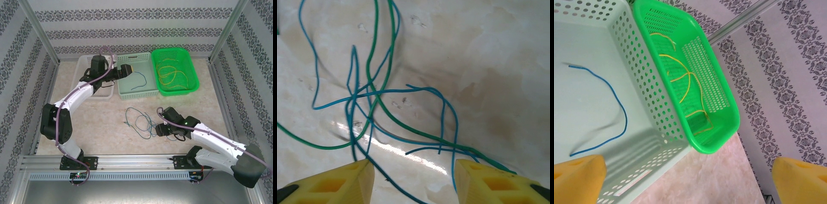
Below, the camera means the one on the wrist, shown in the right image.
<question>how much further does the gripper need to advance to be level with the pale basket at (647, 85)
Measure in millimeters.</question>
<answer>263 millimeters</answer>
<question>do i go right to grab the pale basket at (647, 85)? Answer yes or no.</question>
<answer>No</answer>
